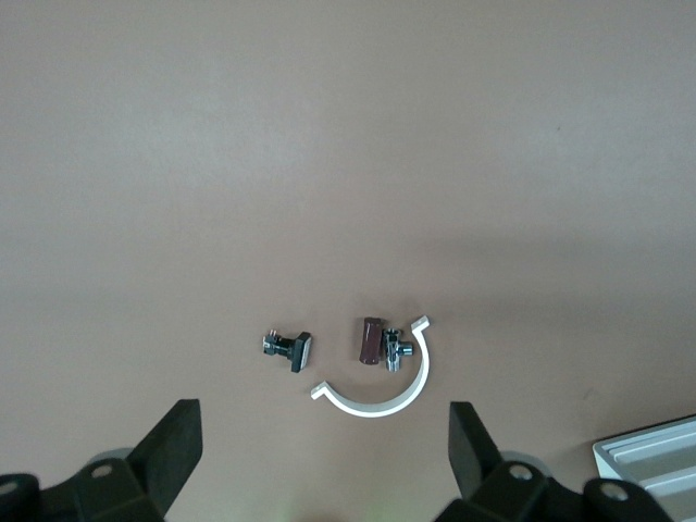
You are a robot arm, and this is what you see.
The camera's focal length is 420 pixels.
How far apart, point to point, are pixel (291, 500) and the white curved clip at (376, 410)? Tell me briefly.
~8.3 inches
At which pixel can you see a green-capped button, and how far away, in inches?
The camera can't see the green-capped button from here.
